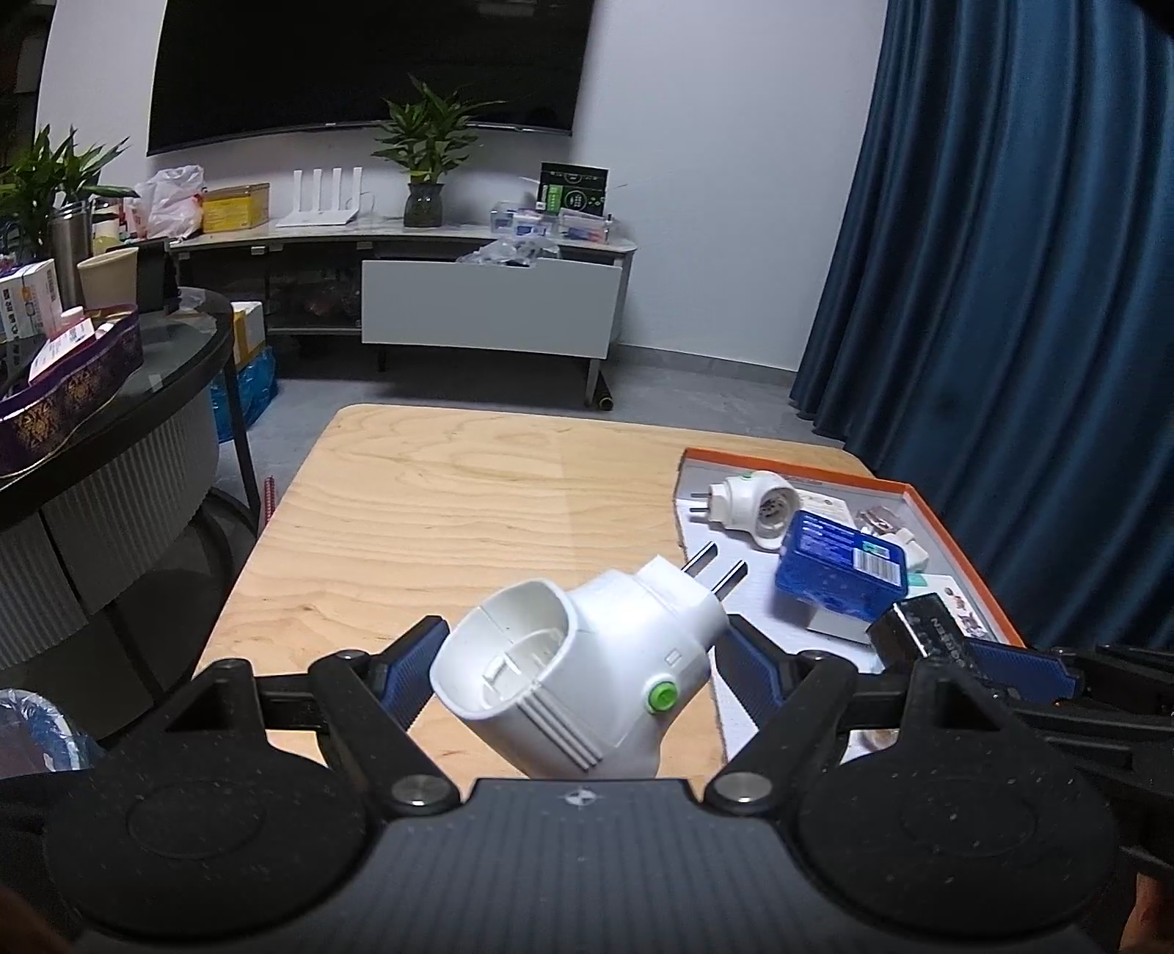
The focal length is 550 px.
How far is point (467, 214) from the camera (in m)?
1.389
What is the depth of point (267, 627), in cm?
26.8
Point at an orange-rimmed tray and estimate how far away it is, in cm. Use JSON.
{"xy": [928, 531], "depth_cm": 40.4}
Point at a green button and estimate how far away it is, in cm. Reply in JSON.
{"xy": [663, 693], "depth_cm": 11.7}
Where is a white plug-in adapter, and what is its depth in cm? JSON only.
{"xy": [581, 674], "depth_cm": 10.9}
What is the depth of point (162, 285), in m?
0.527
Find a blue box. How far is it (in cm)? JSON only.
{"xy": [836, 569], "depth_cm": 30.4}
